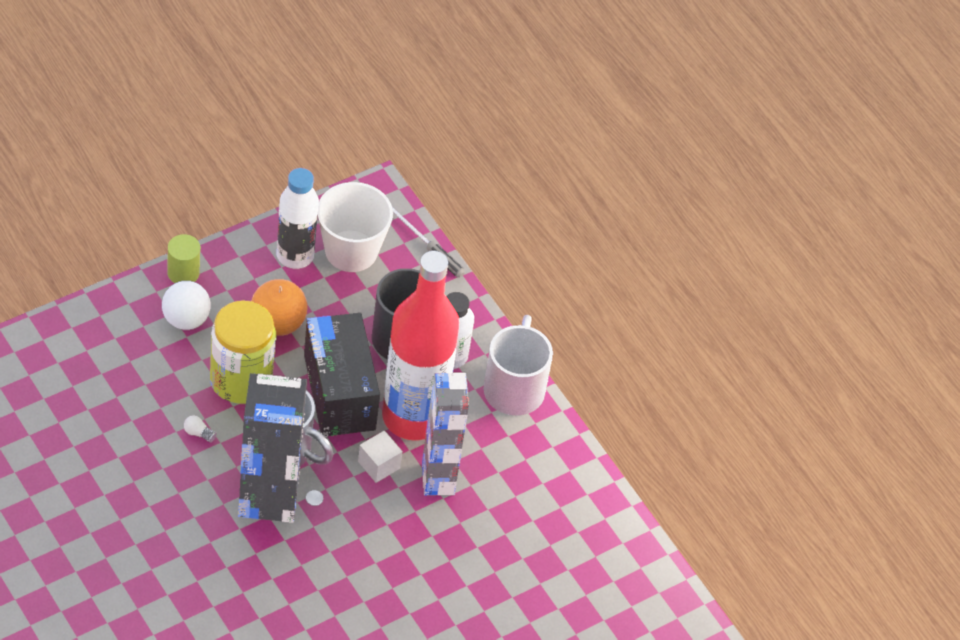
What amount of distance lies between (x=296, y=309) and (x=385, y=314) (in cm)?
11.2

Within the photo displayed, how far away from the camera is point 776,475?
4.385m

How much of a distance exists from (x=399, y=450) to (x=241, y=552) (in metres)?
0.221

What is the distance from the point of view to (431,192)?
463.0 centimetres

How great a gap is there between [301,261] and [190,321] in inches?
6.88

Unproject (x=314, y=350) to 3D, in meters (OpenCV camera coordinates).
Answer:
(-0.194, 0.036, 3.604)

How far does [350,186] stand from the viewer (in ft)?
12.317

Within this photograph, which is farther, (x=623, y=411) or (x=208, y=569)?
(x=623, y=411)

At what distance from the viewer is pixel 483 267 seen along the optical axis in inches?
179.37

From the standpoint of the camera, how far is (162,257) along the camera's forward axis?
3758 mm

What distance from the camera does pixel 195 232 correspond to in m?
4.544

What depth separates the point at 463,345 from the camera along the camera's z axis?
3.667m

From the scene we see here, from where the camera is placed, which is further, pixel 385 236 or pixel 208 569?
pixel 385 236

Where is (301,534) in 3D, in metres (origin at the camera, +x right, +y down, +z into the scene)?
(-0.206, 0.248, 3.543)

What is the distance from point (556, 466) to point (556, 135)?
1.180 m

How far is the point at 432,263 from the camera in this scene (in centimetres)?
341.3
